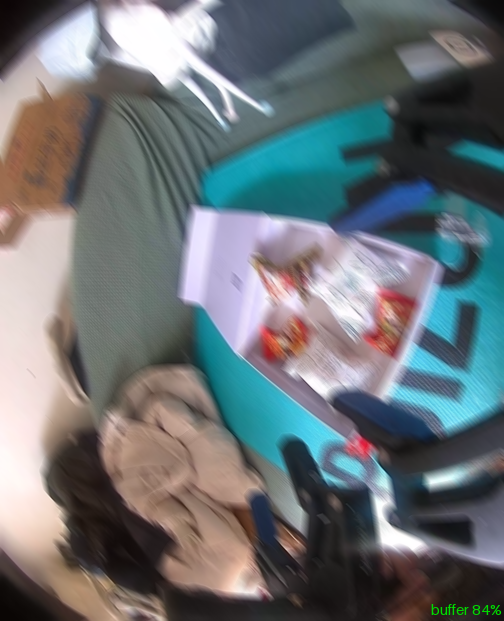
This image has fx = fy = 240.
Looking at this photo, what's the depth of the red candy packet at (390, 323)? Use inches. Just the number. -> 9.0
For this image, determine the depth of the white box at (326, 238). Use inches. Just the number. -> 12.1
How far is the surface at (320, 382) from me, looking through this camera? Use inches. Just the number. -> 10.9
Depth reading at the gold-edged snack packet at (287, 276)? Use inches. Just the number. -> 11.8
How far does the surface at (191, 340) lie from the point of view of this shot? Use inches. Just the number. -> 24.7
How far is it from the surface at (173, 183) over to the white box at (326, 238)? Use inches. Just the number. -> 15.9
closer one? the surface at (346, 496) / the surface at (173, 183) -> surface at (346, 496)
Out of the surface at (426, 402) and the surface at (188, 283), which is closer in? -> surface at (426, 402)
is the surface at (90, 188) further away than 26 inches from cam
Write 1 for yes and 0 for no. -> 0
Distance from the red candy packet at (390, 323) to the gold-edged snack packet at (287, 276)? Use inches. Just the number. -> 5.4
